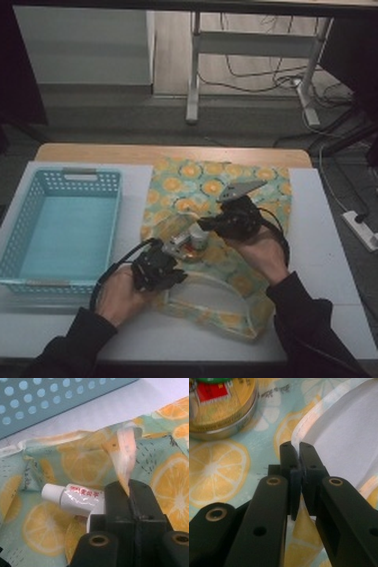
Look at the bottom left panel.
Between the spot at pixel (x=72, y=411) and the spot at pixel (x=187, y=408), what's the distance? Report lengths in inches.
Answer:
5.2 inches
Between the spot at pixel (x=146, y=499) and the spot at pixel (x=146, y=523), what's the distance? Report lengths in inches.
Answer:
0.7 inches
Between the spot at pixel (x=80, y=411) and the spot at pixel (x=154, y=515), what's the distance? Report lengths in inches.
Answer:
9.3 inches
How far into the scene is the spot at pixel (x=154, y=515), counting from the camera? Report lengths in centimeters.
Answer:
8.3 centimeters
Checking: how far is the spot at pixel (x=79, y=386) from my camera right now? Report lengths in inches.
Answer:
11.1 inches
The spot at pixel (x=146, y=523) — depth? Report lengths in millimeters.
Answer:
79 millimeters
